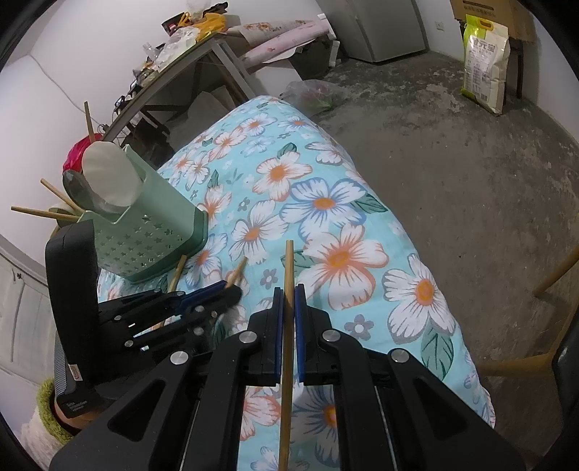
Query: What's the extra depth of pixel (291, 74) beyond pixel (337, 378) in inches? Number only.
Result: 50.6
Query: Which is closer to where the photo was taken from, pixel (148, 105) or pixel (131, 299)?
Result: pixel (131, 299)
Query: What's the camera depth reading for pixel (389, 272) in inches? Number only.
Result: 5.5
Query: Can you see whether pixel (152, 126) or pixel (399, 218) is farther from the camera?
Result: pixel (152, 126)
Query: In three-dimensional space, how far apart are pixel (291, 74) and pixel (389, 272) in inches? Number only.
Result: 69.1
